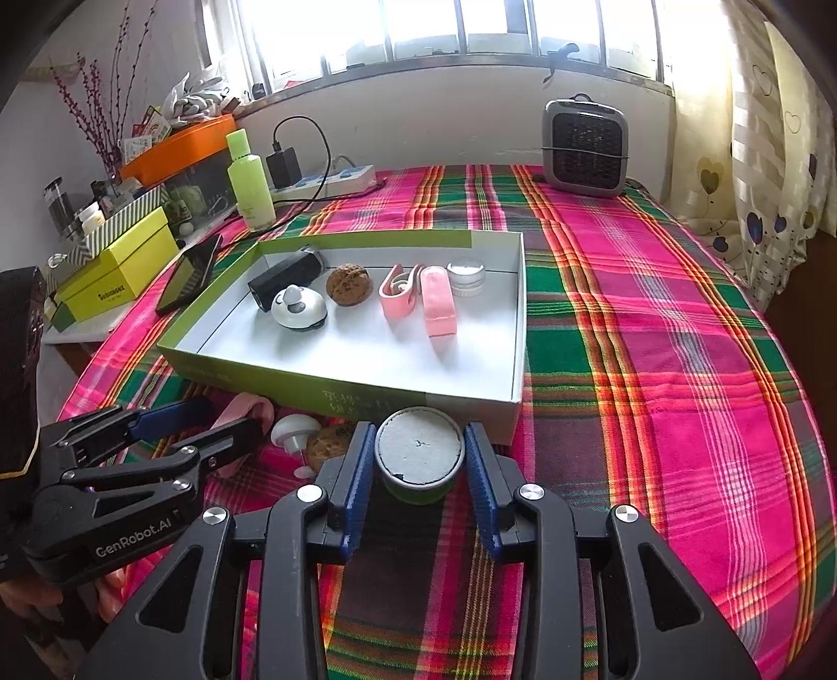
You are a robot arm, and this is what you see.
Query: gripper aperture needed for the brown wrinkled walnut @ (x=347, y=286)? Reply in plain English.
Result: 3.1 cm
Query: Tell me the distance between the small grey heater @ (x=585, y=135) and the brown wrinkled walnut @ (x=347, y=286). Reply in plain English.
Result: Looks like 35.3 cm.
